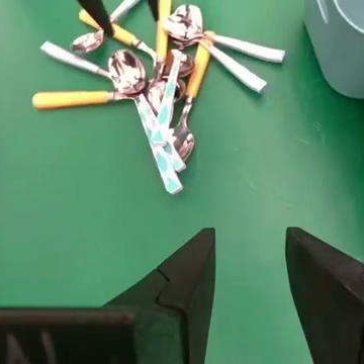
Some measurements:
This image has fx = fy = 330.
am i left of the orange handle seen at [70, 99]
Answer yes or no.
No
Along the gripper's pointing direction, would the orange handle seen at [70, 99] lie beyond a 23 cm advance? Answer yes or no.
Yes
